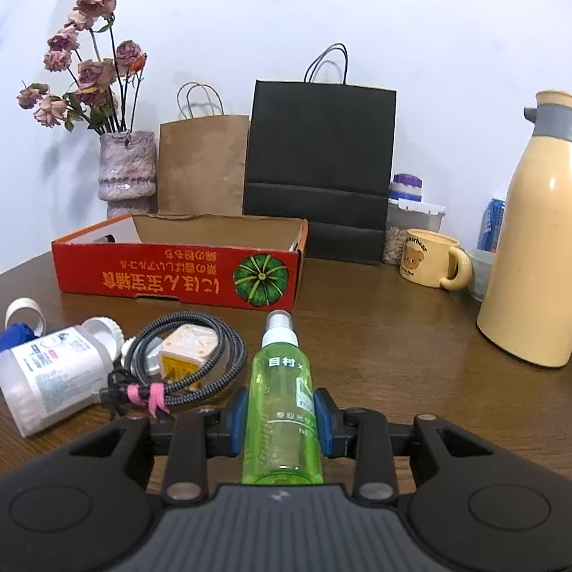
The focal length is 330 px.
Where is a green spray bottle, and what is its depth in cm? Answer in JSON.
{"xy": [283, 397], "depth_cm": 12.2}
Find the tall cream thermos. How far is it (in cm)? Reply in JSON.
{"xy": [549, 238], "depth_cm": 24.2}
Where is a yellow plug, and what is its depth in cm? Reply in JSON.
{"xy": [187, 352], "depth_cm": 22.1}
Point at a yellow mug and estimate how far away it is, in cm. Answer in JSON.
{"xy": [430, 260], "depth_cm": 47.3}
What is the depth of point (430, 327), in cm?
35.6
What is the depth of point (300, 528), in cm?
4.6
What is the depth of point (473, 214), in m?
0.606
